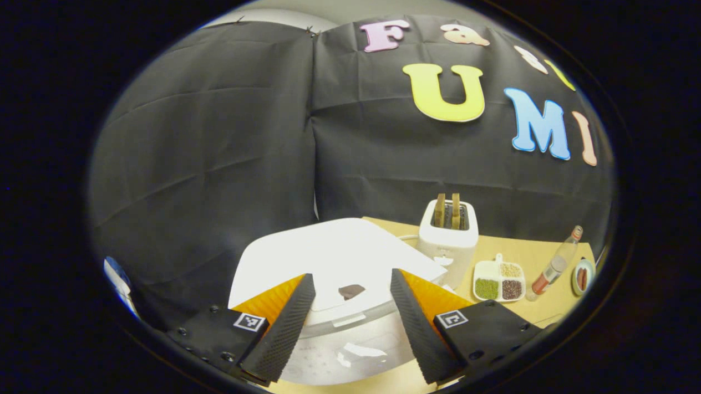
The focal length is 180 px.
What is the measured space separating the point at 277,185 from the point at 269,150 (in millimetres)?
194

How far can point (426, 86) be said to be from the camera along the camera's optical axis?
548mm

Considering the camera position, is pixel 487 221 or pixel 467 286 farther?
pixel 487 221

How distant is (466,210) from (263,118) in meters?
0.894

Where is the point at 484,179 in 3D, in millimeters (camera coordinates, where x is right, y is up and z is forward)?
(537, 82, 557)

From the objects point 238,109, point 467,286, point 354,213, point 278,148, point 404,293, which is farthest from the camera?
point 354,213

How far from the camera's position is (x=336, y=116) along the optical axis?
0.800m

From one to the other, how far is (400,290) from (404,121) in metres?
0.713

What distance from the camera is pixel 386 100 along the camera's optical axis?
0.654m

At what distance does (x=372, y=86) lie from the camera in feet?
2.173

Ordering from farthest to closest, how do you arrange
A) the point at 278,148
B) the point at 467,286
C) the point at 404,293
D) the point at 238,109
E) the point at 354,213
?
the point at 354,213 > the point at 278,148 > the point at 238,109 > the point at 467,286 > the point at 404,293

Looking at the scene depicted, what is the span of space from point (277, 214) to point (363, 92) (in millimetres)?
786

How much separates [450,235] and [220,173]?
0.803 metres

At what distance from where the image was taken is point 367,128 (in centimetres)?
74.2

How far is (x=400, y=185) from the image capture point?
755 mm

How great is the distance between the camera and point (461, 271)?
12.12 inches

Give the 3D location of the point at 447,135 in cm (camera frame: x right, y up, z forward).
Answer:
(38.0, 27.5, 58.1)

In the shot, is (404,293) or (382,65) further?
(382,65)

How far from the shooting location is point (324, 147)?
0.885 metres

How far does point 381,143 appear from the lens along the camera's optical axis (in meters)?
0.730

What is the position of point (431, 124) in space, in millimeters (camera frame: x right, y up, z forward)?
(321, 328, 596)

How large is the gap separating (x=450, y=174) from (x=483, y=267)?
0.428 m
